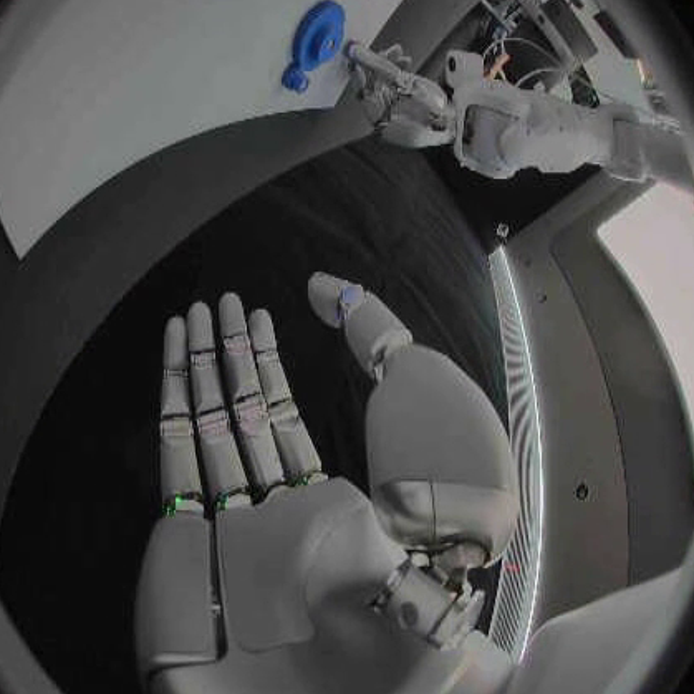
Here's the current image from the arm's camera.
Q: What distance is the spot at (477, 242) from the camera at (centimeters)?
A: Roughly 239.7 cm from the viewpoint.
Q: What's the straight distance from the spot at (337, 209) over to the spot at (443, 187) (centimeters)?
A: Close to 189.8 cm.
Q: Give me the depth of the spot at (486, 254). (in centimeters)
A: That's 253.7 cm.
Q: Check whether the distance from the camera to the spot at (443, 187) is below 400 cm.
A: Yep.
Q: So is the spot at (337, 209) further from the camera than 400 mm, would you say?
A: Yep.
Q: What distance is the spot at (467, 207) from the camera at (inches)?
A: I'd estimate 91.9 in.
